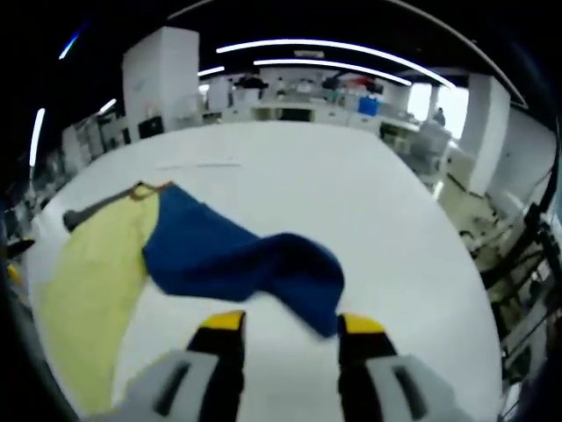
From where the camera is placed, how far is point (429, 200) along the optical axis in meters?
0.271

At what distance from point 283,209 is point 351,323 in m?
0.180

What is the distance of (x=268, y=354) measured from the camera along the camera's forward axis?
119mm

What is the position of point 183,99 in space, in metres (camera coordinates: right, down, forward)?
(-1.684, -2.063, 2.096)

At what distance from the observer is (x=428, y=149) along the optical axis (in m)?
1.568

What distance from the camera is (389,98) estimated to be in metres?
3.770

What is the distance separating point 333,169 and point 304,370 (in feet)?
1.061

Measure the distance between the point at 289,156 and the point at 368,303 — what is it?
1.062 ft

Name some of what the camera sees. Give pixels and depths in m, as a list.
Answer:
- blue sleeve [237, 259]: 0.169 m

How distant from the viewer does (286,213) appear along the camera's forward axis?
24.1cm

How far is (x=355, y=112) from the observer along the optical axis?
177.0 centimetres

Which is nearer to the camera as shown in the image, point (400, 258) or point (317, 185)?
point (400, 258)

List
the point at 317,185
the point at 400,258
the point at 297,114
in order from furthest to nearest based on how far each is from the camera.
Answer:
1. the point at 297,114
2. the point at 317,185
3. the point at 400,258

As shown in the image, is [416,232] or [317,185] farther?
[317,185]

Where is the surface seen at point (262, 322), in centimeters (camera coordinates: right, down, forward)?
(-2.1, 8.0, 14.0)

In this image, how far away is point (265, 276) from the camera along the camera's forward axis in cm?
16.2

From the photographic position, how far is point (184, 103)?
2.130 metres

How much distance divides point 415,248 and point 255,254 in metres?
0.195
